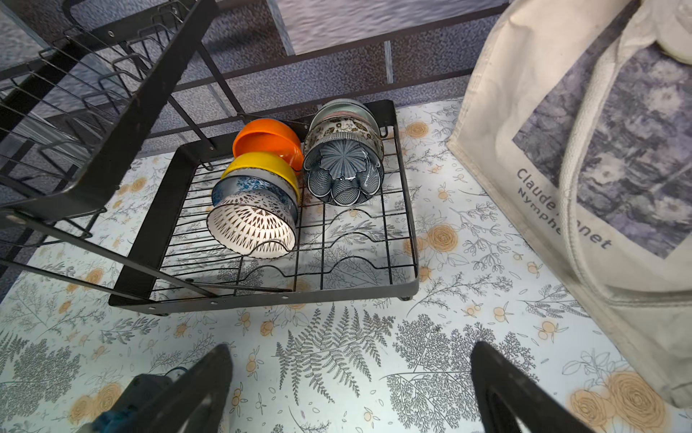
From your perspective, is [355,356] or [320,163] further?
[320,163]

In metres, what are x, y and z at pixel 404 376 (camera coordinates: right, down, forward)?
(0.062, 0.166, 0.272)

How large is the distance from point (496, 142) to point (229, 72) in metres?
0.48

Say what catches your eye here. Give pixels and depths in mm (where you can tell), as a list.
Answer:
- black wire dish rack (262, 300)
- orange bowl (267, 140): 381 mm
- white lattice bowl (251, 228): 374 mm
- dark blue-grey bowl (343, 172): 391 mm
- yellow bowl (262, 165): 325 mm
- blue-and-white floral bowl (247, 187): 304 mm

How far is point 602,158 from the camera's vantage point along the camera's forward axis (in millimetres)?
235

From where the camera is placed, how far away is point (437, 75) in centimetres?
47.2

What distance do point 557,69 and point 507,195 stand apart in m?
0.14

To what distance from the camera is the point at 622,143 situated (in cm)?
23.0

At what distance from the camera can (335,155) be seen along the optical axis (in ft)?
1.22

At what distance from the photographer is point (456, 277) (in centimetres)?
30.9

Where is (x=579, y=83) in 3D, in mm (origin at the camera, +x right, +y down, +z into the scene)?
(219, -120, 230)

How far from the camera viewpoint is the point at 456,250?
0.33 metres

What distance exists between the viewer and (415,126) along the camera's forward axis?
450 mm

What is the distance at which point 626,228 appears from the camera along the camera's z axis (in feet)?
0.73

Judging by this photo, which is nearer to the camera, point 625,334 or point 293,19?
point 625,334

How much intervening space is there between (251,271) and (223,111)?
37.4cm

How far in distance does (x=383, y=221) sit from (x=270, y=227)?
176 mm

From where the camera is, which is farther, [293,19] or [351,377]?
[293,19]
